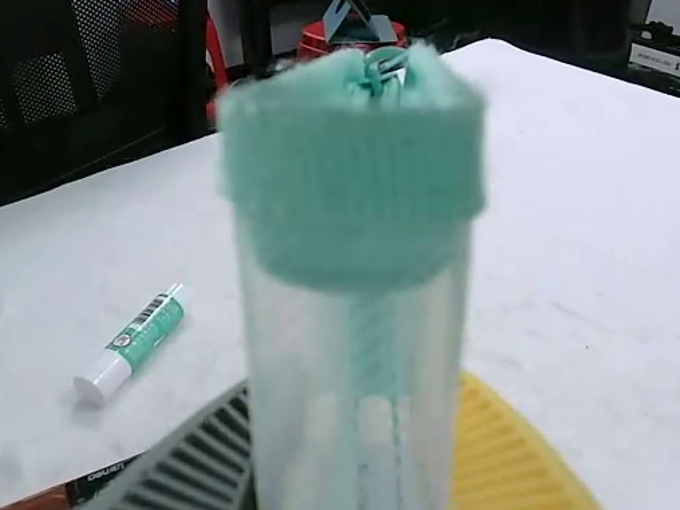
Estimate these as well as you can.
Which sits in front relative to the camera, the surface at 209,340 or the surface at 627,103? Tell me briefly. Looks like the surface at 209,340.
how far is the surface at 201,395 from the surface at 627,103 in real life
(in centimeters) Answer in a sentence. The distance is about 48 cm.
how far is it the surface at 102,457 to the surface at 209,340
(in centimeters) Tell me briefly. Somewhere around 8 cm.
